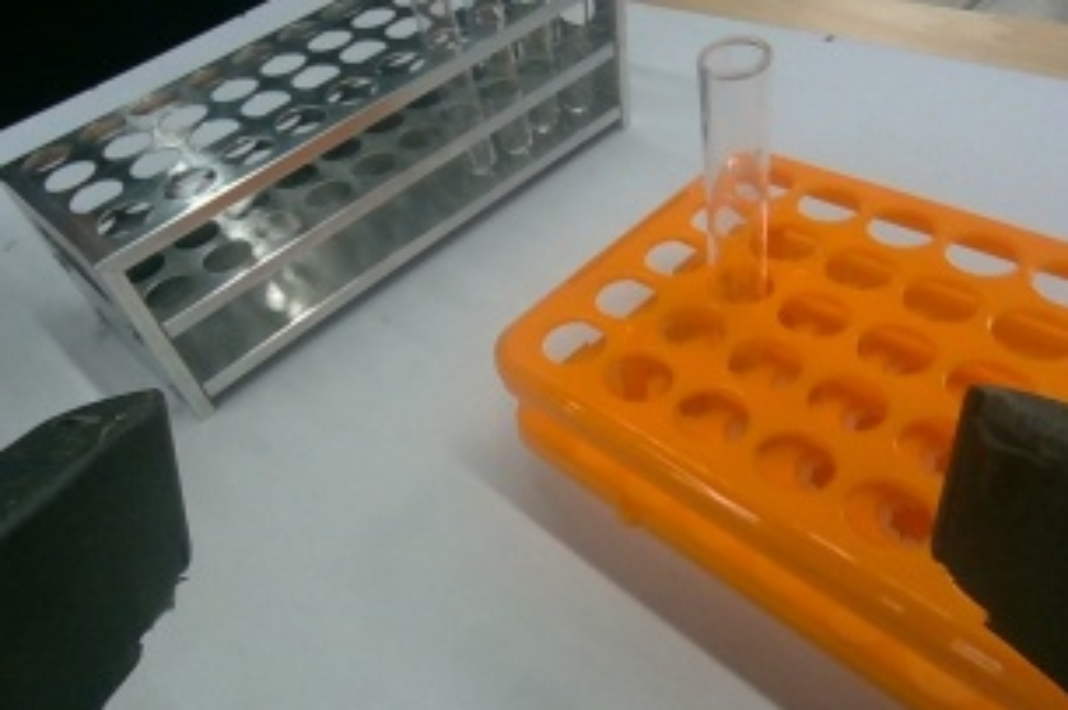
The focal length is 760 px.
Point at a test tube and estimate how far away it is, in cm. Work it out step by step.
Location: (737, 57)
Endpoints: (705, 167), (768, 167)
Apparent size = 768 - 705 = 63 px
True size: about 1.4 cm
Depth = focal length * true size / apparent size = 760 * 1.4 / 63 = 16.9 cm
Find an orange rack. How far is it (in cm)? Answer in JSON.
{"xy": [747, 417], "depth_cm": 18.1}
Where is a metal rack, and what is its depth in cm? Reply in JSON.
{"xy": [239, 201], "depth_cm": 25.1}
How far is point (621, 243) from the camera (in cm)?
23.2
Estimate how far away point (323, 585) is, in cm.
22.6
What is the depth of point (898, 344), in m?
0.188
